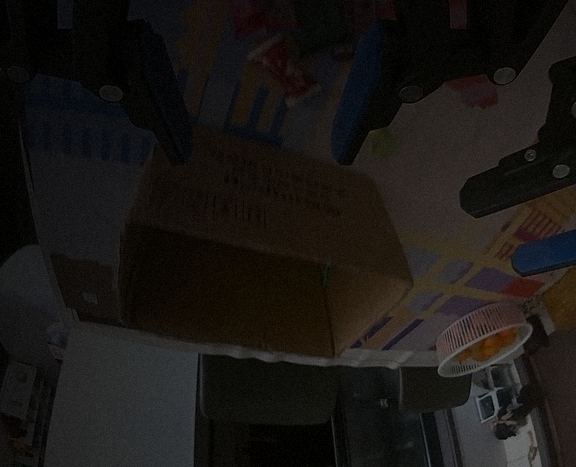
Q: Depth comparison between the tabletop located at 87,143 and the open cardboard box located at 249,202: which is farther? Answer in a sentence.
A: Comparing the tabletop located at 87,143 with the open cardboard box located at 249,202, the object at greater depth is the tabletop.
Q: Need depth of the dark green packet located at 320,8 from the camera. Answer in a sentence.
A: From the viewpoint of this photo, the dark green packet located at 320,8 is 22.1 cm away.
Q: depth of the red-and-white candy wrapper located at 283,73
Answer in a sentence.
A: Measured from the camera, the red-and-white candy wrapper located at 283,73 is 25.7 cm away.
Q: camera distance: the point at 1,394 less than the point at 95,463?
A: No.
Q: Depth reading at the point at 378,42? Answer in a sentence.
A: In this image, the depth of the point at 378,42 is roughly 6.7 cm.
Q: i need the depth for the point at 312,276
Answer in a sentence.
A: From where the picture was taken, the point at 312,276 is about 41.4 cm away.
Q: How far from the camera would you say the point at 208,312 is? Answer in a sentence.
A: The range from the camera to the point at 208,312 is 32.0 cm.
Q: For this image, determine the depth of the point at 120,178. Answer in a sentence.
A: The point at 120,178 sits 33.2 cm from the camera.
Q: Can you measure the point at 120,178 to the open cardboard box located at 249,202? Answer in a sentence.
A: The straight-line distance between the point at 120,178 and the open cardboard box located at 249,202 is 18.6 cm.
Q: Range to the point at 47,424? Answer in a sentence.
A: Seen from the camera, the point at 47,424 lies at a depth of 251.7 cm.
